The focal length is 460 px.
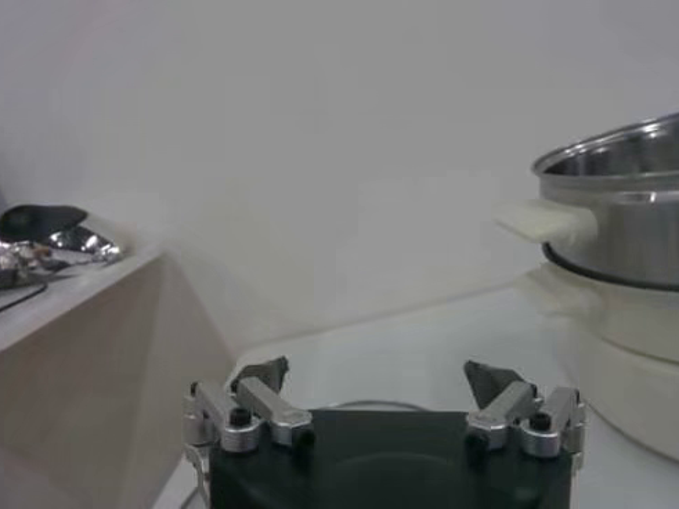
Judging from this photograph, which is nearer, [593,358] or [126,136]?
[593,358]

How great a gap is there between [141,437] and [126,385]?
0.113 m

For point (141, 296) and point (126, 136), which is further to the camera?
point (141, 296)

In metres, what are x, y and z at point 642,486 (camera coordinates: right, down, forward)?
(0.227, 0.174, 0.327)

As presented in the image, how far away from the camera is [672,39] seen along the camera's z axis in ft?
1.948

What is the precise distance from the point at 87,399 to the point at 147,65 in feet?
1.963

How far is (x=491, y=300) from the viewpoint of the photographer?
0.678 metres

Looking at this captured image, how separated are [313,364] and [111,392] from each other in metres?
0.432

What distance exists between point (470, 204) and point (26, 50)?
0.691m

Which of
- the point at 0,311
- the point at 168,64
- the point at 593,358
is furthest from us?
the point at 168,64

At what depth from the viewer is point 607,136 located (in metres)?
0.446

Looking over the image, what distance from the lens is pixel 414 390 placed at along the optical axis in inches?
20.73

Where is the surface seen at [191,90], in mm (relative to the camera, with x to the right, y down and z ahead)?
(-216, -239, 674)

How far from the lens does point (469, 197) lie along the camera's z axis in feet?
2.232

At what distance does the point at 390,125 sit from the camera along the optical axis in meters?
0.663

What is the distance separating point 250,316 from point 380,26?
0.487 m

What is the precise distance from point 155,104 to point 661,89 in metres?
0.726

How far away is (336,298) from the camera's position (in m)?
0.745

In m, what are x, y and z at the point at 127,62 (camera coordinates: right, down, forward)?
(-0.307, -0.278, 0.671)

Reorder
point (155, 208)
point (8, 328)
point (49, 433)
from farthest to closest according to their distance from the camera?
1. point (49, 433)
2. point (155, 208)
3. point (8, 328)

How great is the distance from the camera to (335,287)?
739 millimetres

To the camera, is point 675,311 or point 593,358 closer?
point 675,311

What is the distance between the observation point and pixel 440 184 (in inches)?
26.75
